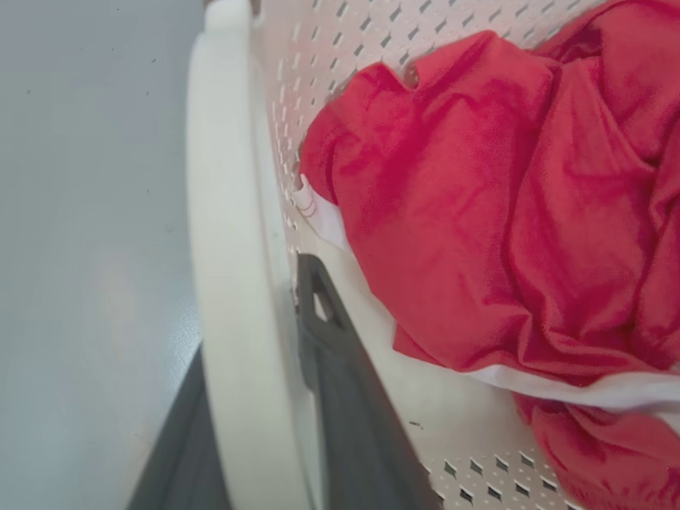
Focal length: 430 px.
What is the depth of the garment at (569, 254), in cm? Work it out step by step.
Physical size ≈ 19.5 cm
Edge pixels: (569, 24), (569, 492)
Size in the image = 492 − 24 = 468 px
Distance = focal length × physical size / size in the image = 430 × 19.5 / 468 = 17.9 cm
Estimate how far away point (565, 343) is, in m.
0.179
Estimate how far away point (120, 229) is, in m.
0.210
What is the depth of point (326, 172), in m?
0.197
